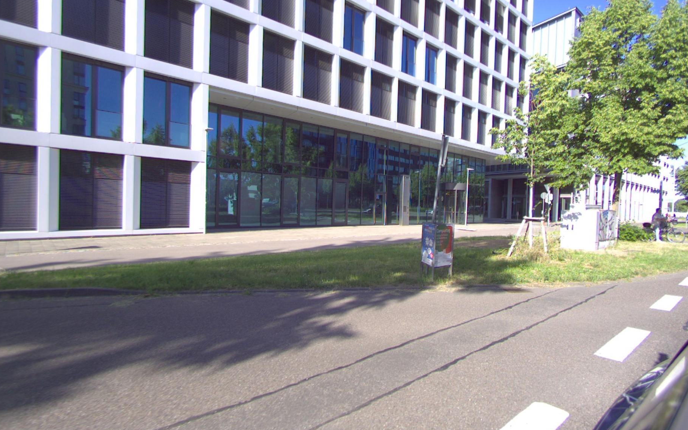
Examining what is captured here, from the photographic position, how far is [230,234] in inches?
669

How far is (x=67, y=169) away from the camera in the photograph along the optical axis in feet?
44.9

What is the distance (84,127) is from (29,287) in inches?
393

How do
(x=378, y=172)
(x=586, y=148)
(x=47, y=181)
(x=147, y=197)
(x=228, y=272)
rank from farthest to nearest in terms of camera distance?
(x=378, y=172)
(x=586, y=148)
(x=147, y=197)
(x=47, y=181)
(x=228, y=272)

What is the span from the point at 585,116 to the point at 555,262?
11.1m

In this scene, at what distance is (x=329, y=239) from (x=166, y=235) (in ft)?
23.0

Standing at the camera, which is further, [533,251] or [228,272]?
[533,251]

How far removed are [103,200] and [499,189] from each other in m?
66.7

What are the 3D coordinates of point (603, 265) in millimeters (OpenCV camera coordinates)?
(6830, 1276, 10064)

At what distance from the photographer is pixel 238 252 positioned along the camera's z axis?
491 inches

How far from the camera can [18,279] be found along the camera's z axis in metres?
7.01

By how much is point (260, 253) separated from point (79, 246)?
5.98m

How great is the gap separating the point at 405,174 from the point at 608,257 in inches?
710

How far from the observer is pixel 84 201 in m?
14.0

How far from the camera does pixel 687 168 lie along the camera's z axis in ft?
211

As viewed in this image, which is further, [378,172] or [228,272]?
[378,172]

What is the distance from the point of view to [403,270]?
8902 mm

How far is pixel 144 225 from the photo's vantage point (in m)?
15.4

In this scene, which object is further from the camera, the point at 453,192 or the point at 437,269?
the point at 453,192

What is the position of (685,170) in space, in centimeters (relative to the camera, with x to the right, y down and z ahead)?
(5026, -628, 5636)

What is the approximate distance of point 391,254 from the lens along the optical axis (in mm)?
12136

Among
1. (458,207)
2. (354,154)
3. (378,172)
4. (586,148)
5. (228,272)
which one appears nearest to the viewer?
(228,272)

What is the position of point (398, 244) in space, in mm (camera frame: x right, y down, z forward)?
(2376, 1235, 16286)
